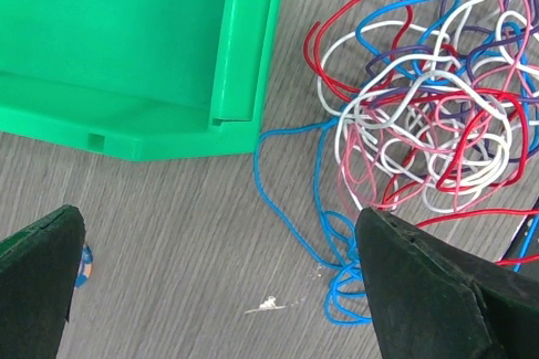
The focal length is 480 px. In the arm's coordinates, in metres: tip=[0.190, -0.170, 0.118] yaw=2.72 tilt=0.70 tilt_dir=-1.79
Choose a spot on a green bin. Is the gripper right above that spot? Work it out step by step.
Green bin: pixel (54, 18)
Spot straight below the gripper: (262, 154)
Error right in the picture ~ -0.110 m
Error up in the picture ~ 0.070 m
Picture right, in the arm's axes = (cos(yaw), sin(yaw)) = (cos(2.72), sin(2.72)) = (-0.912, 0.409)
Picture up, in the arm's axes = (-sin(yaw), cos(yaw)) = (-0.409, -0.912)
Move = error right * picture right + error up * picture up = -0.110 * (-0.912, 0.409) + 0.070 * (-0.409, -0.912) = (0.072, -0.109) m
Target = tip + move = (0.190, -0.170) + (0.072, -0.109) = (0.262, -0.279) m
Length of the move = sqrt(0.072**2 + (-0.109)**2) = 0.131 m
Lined up (within 0.02 m)? 0.131 >= 0.02, so no
